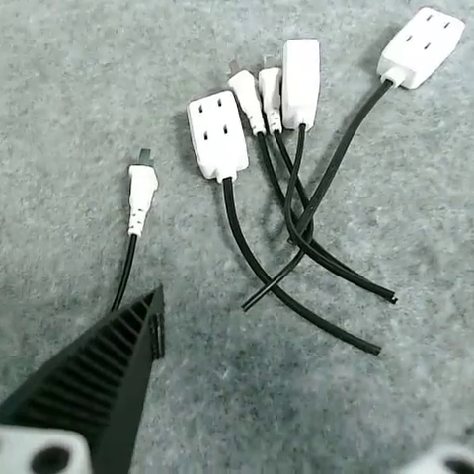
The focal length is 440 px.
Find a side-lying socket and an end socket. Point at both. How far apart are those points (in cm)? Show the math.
Side-lying socket: at (301, 70), depth ~ 25.5 cm
End socket: at (421, 33), depth ~ 26.9 cm
Gap in the image plane ~ 8.1 cm
Depth gap = 26.9 - 25.5 = 1.4 cm
Straight-line distance = sqrt(gap in the image plane**2 + depth gap**2) = sqrt(8.1**2 + 1.4**2) = 8.2 cm
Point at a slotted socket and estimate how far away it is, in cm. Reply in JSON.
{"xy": [216, 135], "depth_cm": 25.5}
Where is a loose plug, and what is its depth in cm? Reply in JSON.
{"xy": [140, 186], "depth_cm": 25.0}
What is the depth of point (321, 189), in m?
0.241
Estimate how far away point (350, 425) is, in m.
0.197
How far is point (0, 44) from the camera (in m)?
0.350
